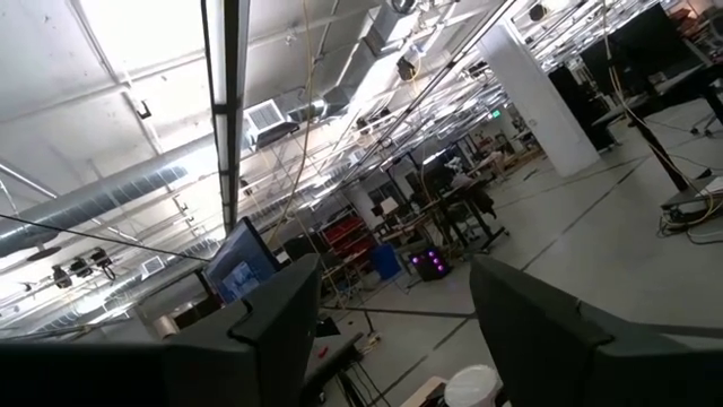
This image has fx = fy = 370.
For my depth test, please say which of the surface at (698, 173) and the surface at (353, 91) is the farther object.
The surface at (353, 91).
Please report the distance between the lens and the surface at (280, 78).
3.75 m.
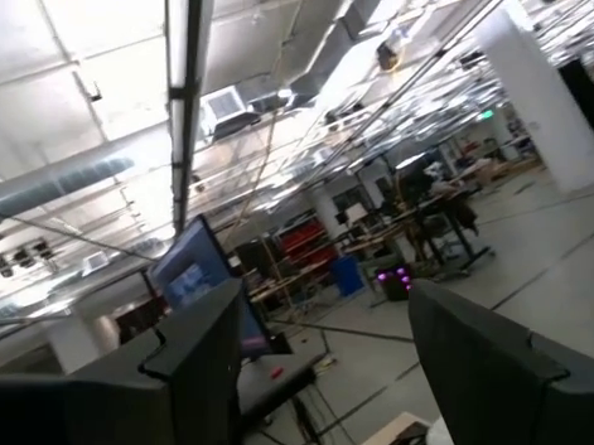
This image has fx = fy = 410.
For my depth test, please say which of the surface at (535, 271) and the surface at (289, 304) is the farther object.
The surface at (289, 304).
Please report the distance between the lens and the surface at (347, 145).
5.52 m.
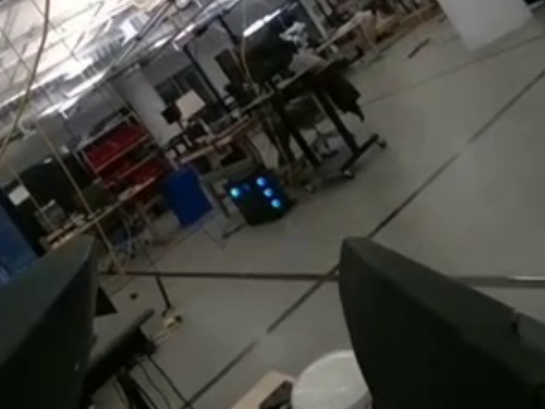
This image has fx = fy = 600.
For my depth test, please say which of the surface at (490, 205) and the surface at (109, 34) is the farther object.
The surface at (109, 34).
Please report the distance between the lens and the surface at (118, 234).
5.41 m.
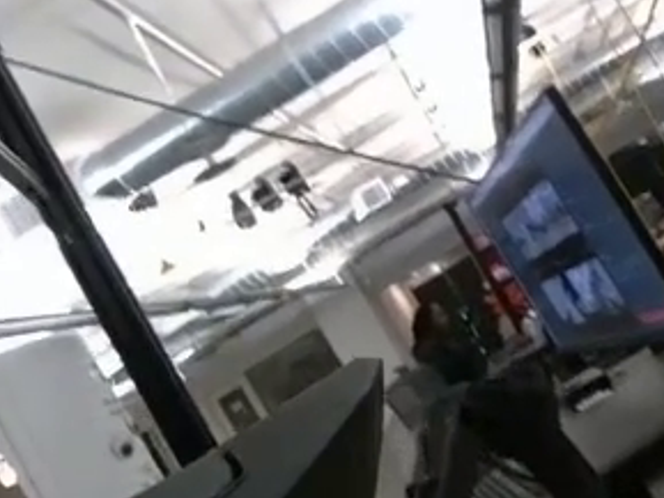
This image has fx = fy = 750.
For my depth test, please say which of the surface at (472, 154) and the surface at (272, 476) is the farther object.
The surface at (472, 154).
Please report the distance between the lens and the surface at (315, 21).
3.84 m.
